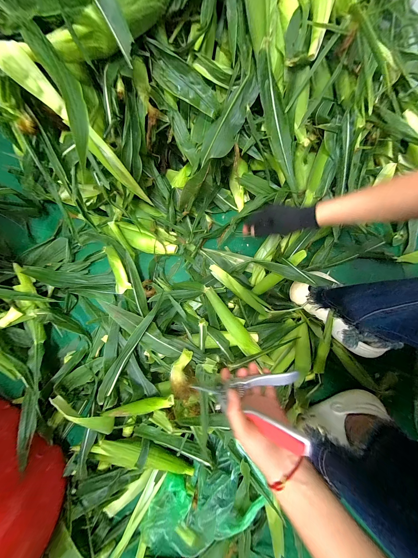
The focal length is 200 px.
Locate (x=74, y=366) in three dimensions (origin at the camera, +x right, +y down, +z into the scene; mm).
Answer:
(-330, 213, 488)

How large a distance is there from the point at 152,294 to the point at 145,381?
0.206 metres

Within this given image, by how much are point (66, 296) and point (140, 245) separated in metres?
0.249

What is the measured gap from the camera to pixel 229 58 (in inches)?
16.84

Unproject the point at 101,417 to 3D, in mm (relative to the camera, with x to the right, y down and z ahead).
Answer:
(-225, 288, 414)

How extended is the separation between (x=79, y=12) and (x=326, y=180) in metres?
0.514

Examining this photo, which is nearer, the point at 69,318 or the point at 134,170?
the point at 134,170

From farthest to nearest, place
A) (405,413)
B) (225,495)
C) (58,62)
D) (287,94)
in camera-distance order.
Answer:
(405,413) → (287,94) → (225,495) → (58,62)

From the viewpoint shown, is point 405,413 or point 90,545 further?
point 405,413

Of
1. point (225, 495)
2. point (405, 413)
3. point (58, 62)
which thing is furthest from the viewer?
point (405, 413)

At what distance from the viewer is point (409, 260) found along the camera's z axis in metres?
0.547

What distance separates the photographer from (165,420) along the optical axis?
0.382 m

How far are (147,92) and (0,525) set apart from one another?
0.811 metres

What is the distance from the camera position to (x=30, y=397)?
0.449 m

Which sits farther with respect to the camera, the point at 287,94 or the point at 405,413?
the point at 405,413

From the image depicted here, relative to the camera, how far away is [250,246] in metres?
0.576

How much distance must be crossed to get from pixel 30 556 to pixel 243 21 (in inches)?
43.31

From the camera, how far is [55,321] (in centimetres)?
49.5

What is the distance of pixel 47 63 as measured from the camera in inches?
9.97

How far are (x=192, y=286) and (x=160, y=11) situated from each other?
48.9 centimetres

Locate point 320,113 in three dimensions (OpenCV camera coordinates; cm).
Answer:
(24.4, -36.4, 44.1)

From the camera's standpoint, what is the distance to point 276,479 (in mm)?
245

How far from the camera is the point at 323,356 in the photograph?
46.9 centimetres
